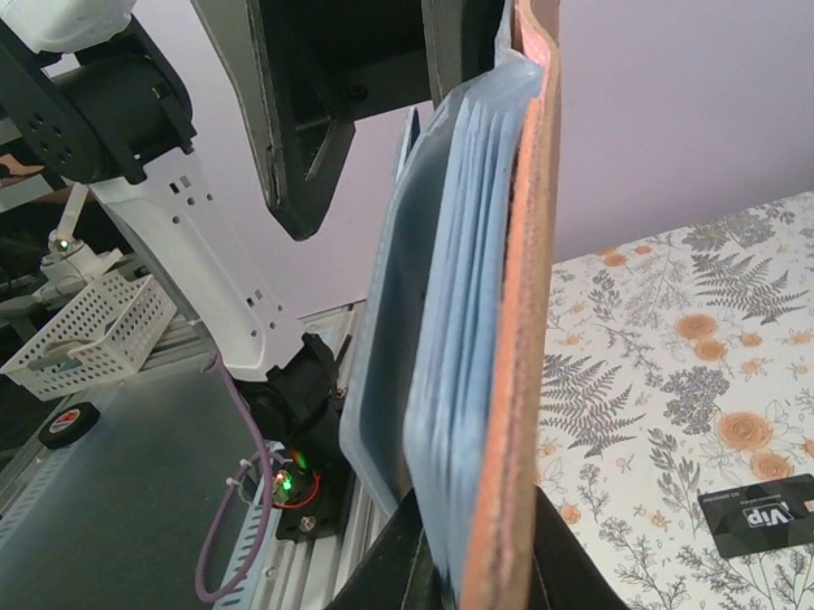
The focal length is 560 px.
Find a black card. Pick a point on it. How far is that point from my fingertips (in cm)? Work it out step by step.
Where the fingertips would meet: pixel (483, 515), depth: about 9.5 cm
Black card: pixel (774, 514), depth: about 40.3 cm
Ahead = object depth - fingertip depth = 40.3 - 9.5 = 30.8 cm
Right of the fingertips: about 21.8 cm
Down from the fingertips: about 11.0 cm
Distance = sqrt(ahead^2 + right^2 + down^2) = sqrt(30.8^2 + 21.8^2 + 11.0^2) = 39.3 cm
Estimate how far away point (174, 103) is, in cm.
39.1
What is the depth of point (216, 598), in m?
0.489
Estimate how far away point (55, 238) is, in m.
1.260
